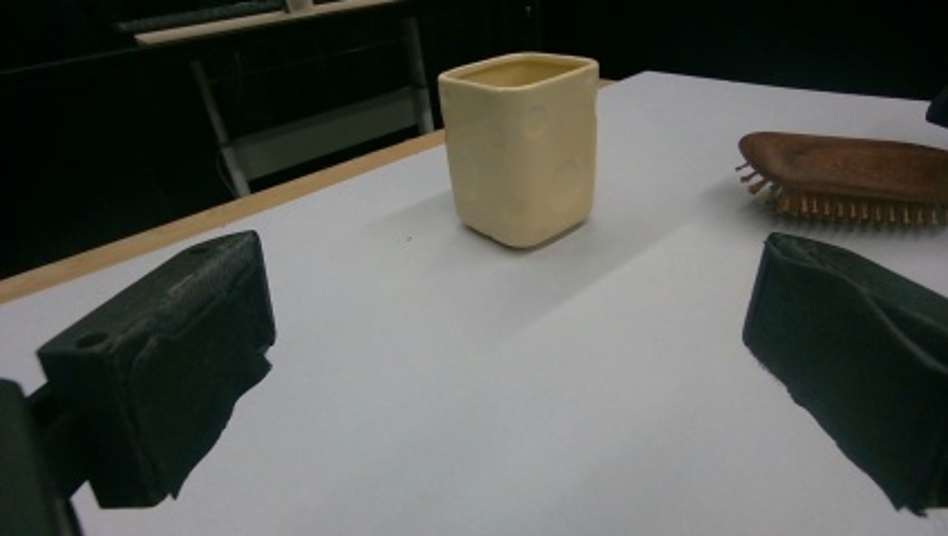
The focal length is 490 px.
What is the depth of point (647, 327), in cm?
26.0
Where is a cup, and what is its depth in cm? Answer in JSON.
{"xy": [519, 144], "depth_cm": 28.2}
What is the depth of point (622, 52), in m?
1.217
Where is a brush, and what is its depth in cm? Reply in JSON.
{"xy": [848, 168], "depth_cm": 31.0}
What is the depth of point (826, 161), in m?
0.318
